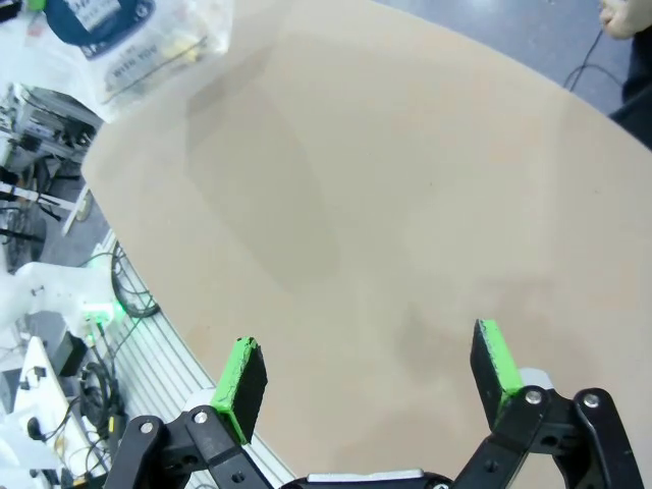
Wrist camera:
1. how far the surface at [261, 210] from the surface at [509, 20]
~1.424 m.
2. Could you tell me how far apart the surface at [229, 53] and the surface at [210, 354] really are?
~0.481 m.
3. Identify the one closer to the camera: the surface at [210, 354] or the surface at [59, 198].
The surface at [210, 354].
4. Between the surface at [383, 303] and the surface at [59, 198], how far is it?
~1.582 m.
5. I'm trying to tell which is farther from the camera, the surface at [509, 20] or the surface at [383, 303].
The surface at [509, 20].
6. Quick one: the surface at [229, 53] nearer the lens than the surface at [261, 210]? Return a boolean.
False
